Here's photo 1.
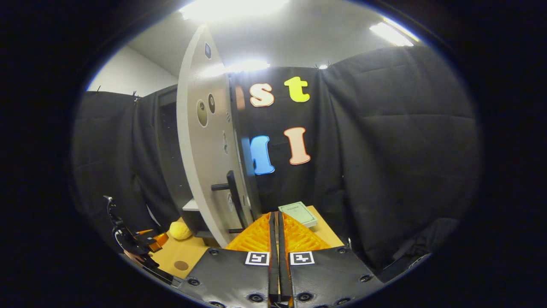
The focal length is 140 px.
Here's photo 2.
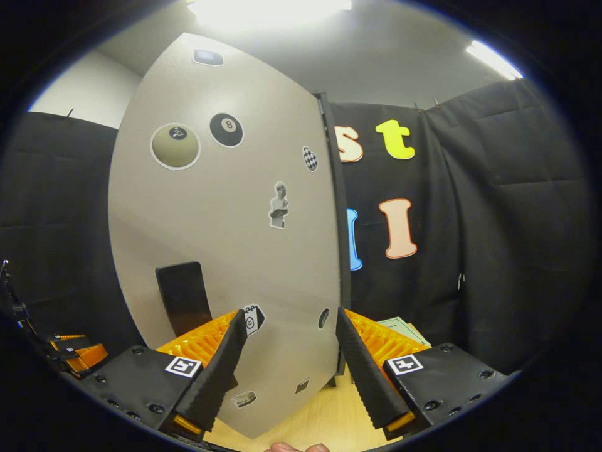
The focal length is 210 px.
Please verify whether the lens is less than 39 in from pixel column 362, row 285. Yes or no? Yes.
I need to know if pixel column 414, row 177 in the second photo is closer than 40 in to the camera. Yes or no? Yes.
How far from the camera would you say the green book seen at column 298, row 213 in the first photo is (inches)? 18.7
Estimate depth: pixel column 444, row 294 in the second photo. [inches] 22.5
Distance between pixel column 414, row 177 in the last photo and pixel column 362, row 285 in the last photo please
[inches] 18.5
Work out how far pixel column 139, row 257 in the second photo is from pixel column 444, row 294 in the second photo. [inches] 33.4
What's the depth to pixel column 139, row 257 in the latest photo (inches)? 4.2
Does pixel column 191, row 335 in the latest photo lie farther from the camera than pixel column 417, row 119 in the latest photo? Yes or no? No.
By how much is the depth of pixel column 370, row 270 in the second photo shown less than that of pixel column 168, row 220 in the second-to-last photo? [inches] 3.8
